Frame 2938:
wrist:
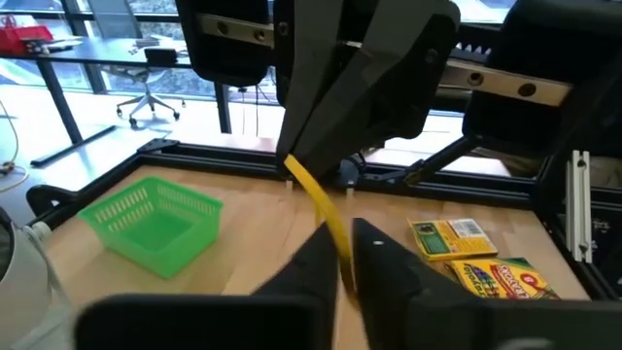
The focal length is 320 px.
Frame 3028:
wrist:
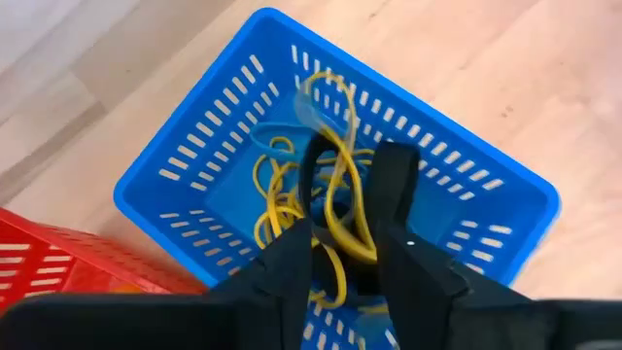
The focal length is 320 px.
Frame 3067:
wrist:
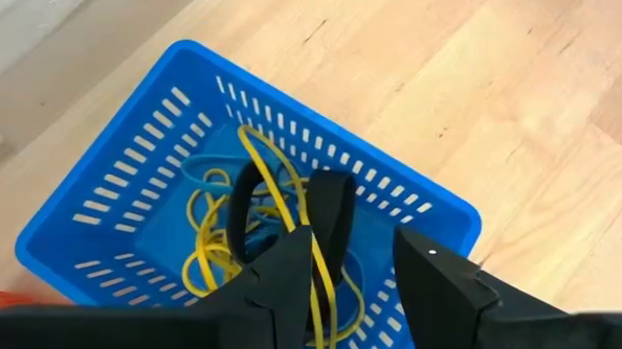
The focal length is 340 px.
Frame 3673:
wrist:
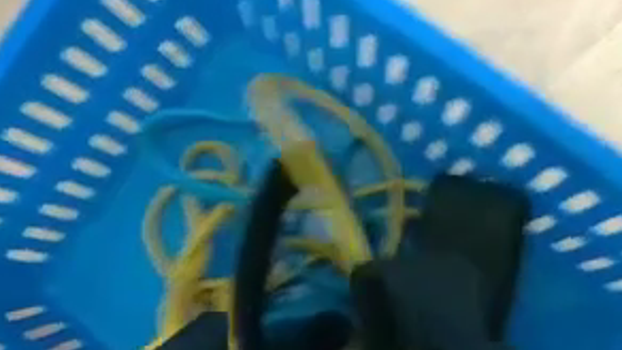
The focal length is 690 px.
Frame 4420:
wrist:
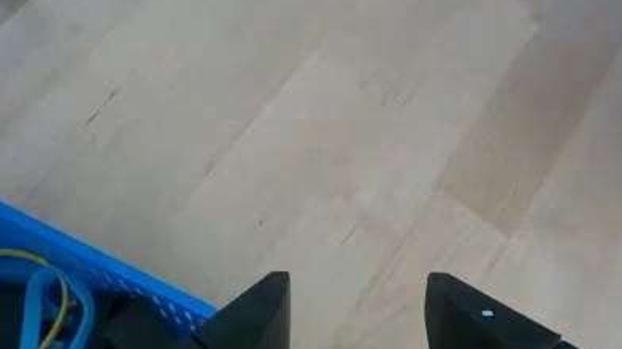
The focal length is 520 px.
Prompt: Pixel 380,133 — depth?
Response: Around 10.7 inches

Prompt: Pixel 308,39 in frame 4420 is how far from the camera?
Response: Around 11.4 inches

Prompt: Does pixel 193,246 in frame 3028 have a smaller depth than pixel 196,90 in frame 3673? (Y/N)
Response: Y

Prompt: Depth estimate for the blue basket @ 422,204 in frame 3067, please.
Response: Around 5.8 inches

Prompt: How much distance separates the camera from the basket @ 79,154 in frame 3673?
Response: Around 6.4 inches

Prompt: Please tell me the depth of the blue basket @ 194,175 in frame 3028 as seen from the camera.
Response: Around 6.7 inches

